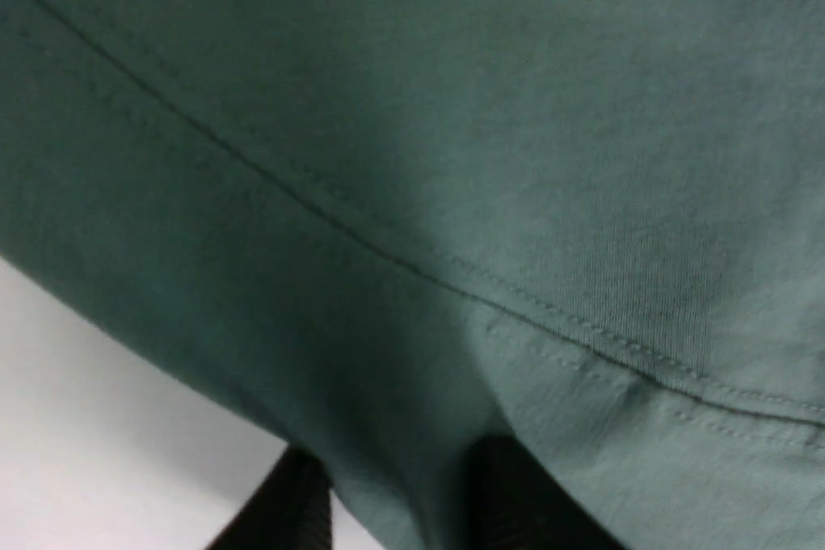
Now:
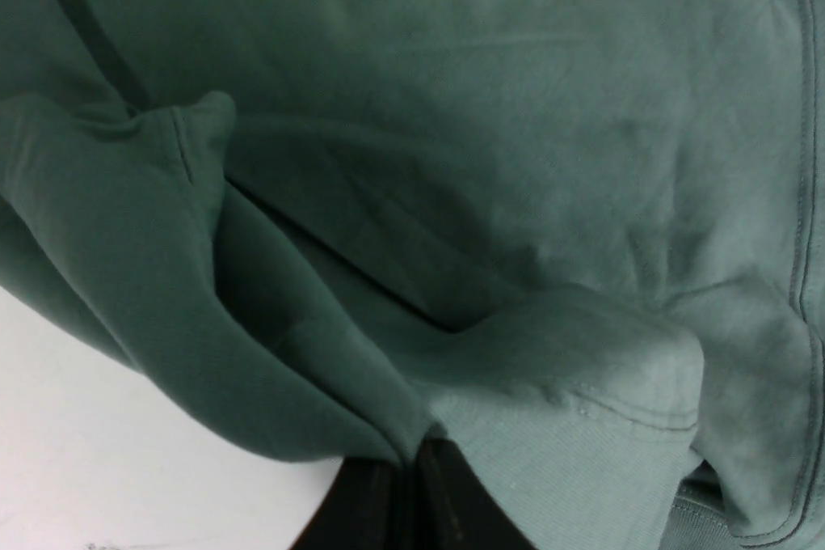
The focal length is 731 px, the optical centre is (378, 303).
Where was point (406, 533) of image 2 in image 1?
on the gripper
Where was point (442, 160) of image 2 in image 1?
out of view
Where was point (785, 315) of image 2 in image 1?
out of view
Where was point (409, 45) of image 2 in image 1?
out of view
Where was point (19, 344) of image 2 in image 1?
out of view
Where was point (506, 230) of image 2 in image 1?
out of view
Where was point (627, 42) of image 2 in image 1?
out of view
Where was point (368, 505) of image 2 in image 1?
on the gripper
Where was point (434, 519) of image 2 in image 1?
on the gripper
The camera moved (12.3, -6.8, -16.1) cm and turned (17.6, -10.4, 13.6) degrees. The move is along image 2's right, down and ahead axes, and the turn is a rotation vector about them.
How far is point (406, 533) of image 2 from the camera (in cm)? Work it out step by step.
Match in image 1: it moves with the camera, so can't triangulate
Depth ≈ 10.4 cm
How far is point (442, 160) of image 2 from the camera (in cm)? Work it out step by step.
Match in image 1: out of view, so can't triangulate
Depth ≈ 21.7 cm
